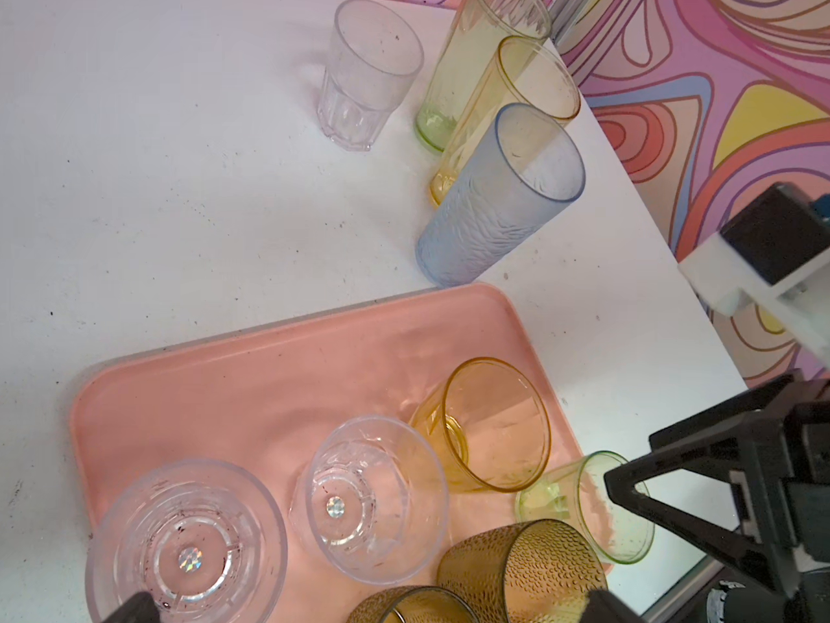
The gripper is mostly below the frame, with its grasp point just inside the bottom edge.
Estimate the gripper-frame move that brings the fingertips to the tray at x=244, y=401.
left: 9.0 cm, down: 7.2 cm, forward: 20.8 cm

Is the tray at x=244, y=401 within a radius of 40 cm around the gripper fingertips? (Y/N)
Y

